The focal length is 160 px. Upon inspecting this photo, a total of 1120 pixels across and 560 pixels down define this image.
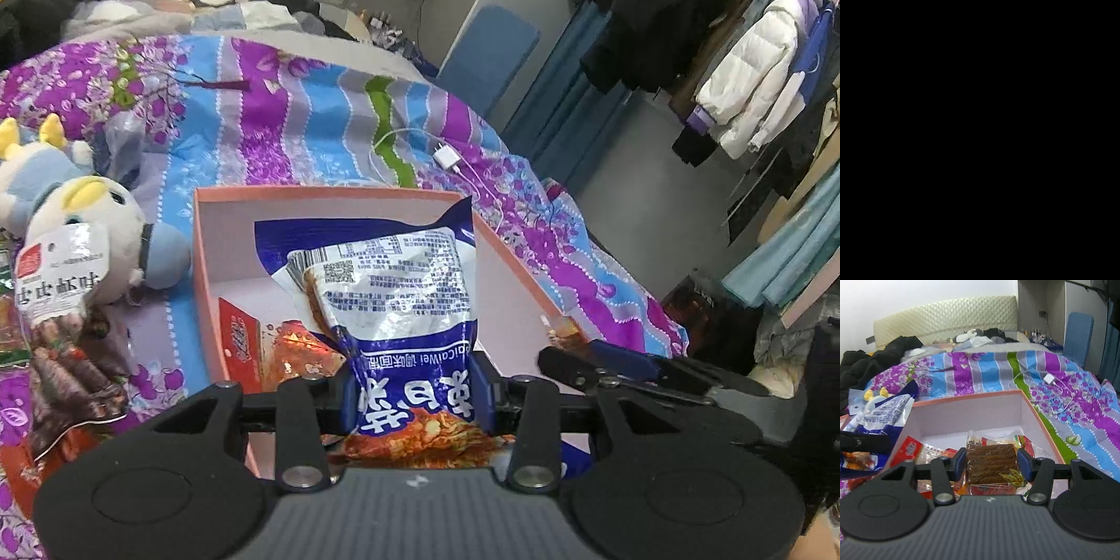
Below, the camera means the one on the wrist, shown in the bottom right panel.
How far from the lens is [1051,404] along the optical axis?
52.5 cm

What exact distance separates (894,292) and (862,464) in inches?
87.65

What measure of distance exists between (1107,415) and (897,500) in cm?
58.3

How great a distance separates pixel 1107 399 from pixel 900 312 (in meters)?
2.14

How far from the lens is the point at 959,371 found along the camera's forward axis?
666 mm

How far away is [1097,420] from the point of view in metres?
0.42

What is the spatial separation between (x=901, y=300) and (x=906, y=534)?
2234mm

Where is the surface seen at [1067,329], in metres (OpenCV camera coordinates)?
(0.932, -0.985, 1.345)

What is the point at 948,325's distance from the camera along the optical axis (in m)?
1.61

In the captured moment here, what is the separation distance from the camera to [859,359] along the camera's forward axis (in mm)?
890

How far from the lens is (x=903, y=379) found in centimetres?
62.7

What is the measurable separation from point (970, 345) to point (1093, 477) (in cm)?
131.0

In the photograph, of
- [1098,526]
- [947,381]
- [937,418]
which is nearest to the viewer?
[1098,526]

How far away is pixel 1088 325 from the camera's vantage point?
1026mm

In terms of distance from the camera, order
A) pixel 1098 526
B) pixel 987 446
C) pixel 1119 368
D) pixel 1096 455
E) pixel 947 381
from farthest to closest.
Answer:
pixel 1119 368 > pixel 947 381 > pixel 1096 455 > pixel 987 446 > pixel 1098 526

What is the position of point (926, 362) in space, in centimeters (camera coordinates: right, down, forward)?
(-26.1, -27.4, 70.6)

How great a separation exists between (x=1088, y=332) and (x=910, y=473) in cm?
164.8

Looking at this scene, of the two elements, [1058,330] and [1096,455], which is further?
[1058,330]

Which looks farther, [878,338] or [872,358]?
[878,338]

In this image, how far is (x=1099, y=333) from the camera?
1.39 metres

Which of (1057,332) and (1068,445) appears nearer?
(1068,445)

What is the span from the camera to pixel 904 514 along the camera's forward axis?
0.04 m

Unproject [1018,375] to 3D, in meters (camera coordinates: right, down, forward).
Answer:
(0.172, -0.200, 0.681)
